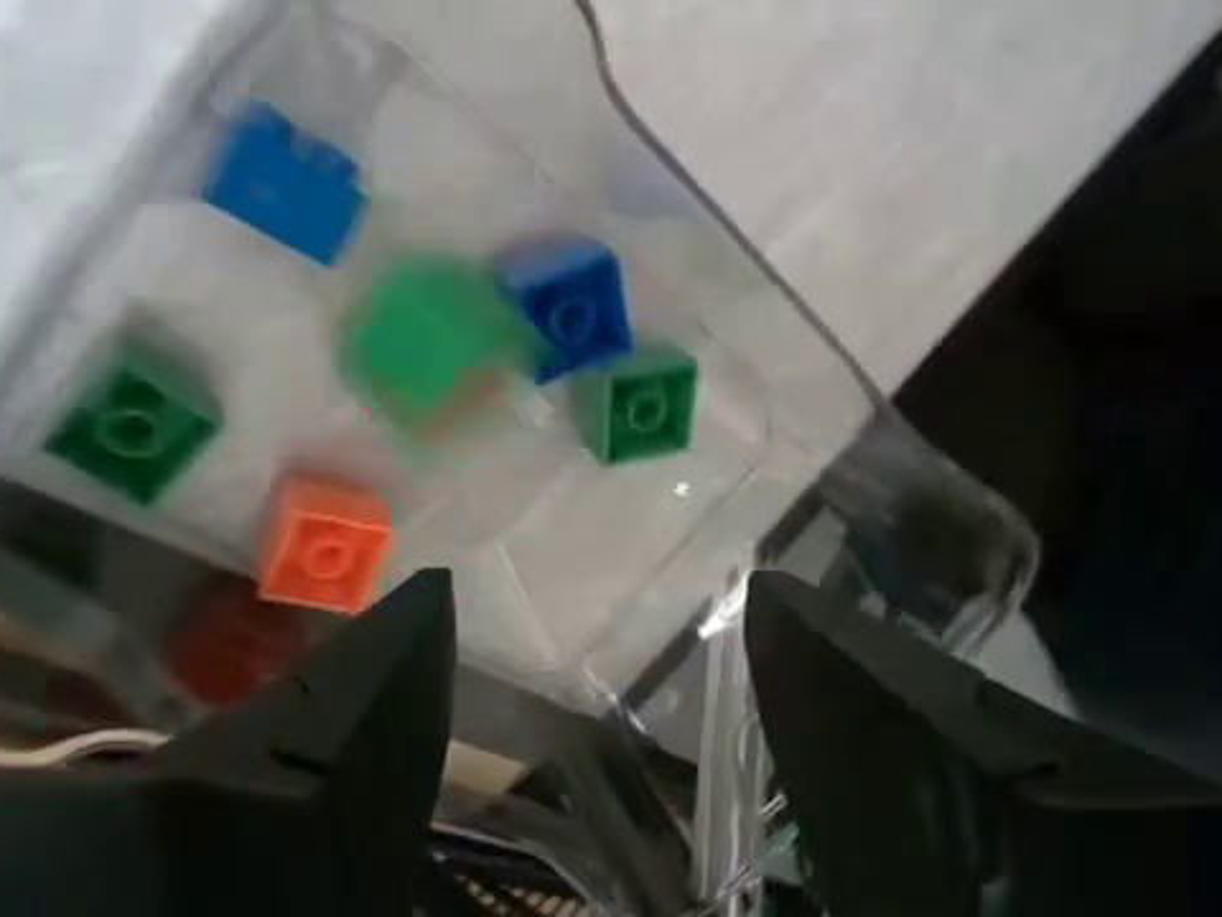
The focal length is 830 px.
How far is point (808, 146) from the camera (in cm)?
26.7
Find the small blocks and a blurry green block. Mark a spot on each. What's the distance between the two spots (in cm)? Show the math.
Small blocks: pixel (324, 541), depth ~ 24.1 cm
Blurry green block: pixel (431, 332), depth ~ 25.0 cm
Gap in the image plane ~ 7.0 cm
Depth gap = 25.0 - 24.1 = 0.9 cm
Total distance = sqrt(gap in the image plane**2 + depth gap**2) = sqrt(7.0**2 + 0.9**2) = 7.1 cm
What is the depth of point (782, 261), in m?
0.286
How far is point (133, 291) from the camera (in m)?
0.216
